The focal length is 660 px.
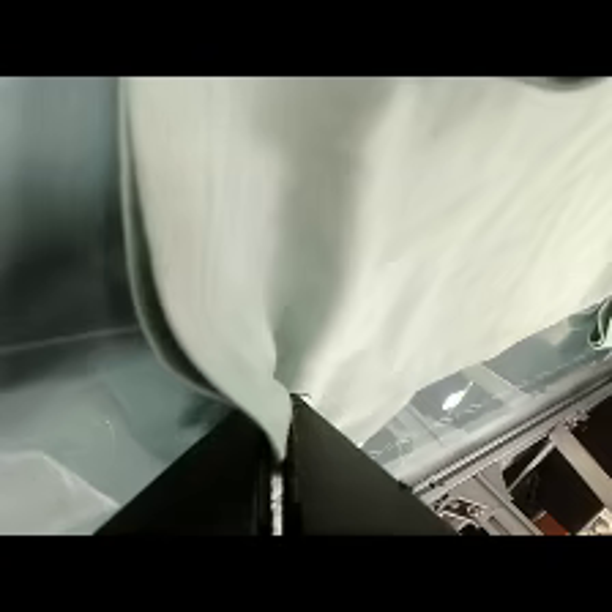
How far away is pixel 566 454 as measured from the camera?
605 mm

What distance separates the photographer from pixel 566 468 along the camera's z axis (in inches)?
24.22

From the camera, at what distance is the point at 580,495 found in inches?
24.01

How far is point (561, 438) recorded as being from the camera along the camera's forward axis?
60.5 cm

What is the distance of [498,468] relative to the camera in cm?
52.1
